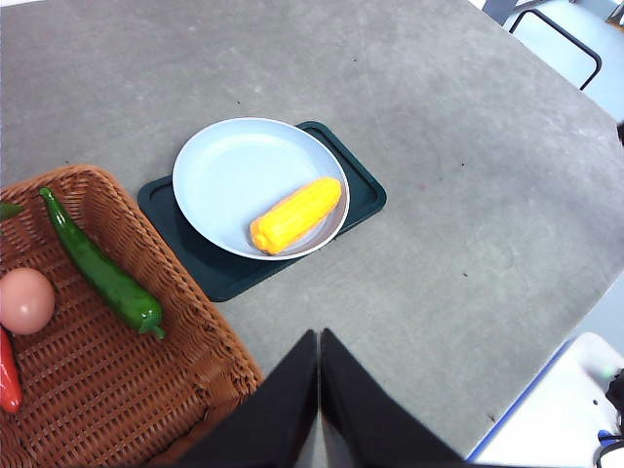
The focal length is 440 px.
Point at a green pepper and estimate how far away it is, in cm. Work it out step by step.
Location: (98, 268)
Edge pixels: (50, 217), (164, 334)
Size in the image = √((164 − 50)² + (334 − 217)²) = 163 px
Physical size ≈ 15.4 cm
Depth = focal length × physical size ÷ size in the image = 440 × 15.4 ÷ 163 = 41.6 cm
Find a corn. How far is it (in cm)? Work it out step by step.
Location: (297, 214)
Edge pixels: (286, 198), (309, 230)
Size in the image = √((309 − 286)² + (230 − 198)²) = 39 px
Physical size ≈ 4.7 cm
Depth = focal length × physical size ÷ size in the image = 440 × 4.7 ÷ 39 = 53.0 cm
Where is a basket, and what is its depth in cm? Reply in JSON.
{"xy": [89, 391], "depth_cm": 37.1}
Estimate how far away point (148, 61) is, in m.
0.624
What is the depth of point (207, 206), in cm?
51.5
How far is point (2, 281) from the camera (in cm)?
36.6
